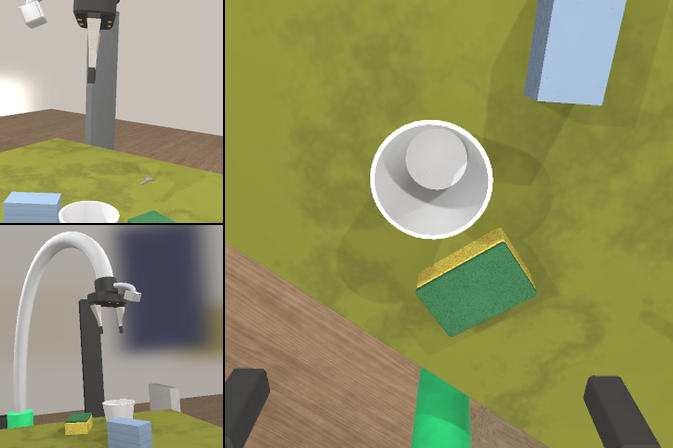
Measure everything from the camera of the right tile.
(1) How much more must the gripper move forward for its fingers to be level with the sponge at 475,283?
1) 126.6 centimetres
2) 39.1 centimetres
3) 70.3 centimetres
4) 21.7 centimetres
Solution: 4
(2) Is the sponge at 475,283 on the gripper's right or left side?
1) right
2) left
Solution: 1
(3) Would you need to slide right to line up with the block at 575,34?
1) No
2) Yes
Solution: 2
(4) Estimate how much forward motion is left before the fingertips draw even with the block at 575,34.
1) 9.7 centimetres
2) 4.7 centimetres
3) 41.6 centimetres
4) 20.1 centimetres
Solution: 4
